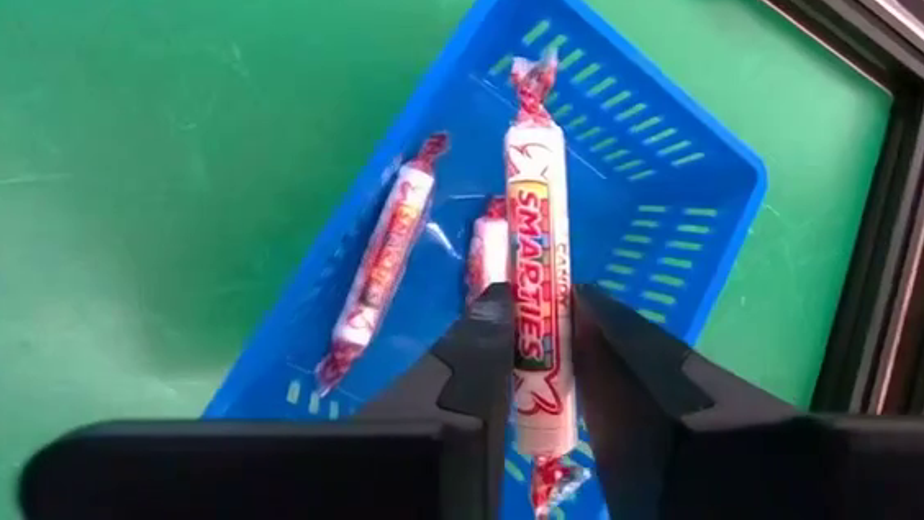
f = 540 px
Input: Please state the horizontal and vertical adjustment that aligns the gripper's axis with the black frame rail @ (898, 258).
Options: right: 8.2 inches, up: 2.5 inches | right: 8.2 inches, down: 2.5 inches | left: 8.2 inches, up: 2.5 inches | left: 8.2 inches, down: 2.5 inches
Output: right: 8.2 inches, down: 2.5 inches
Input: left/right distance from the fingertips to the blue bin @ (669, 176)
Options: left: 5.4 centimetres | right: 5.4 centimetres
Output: right: 5.4 centimetres
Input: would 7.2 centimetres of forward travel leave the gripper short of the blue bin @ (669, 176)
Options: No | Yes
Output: Yes
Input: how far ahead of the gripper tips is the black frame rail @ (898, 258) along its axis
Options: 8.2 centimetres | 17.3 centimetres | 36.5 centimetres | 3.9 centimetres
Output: 17.3 centimetres
